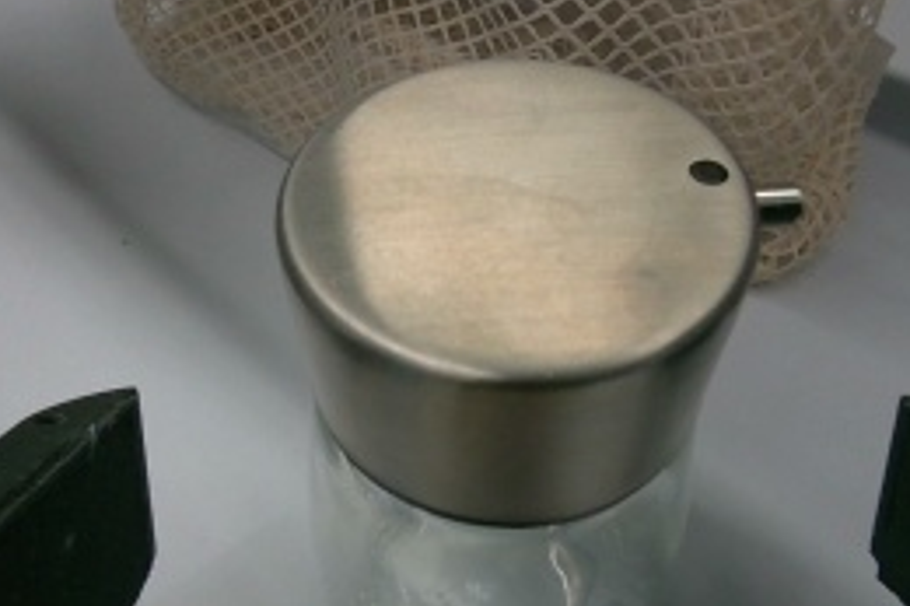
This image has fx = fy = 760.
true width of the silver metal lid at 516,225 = 4 cm
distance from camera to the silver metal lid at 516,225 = 8 cm
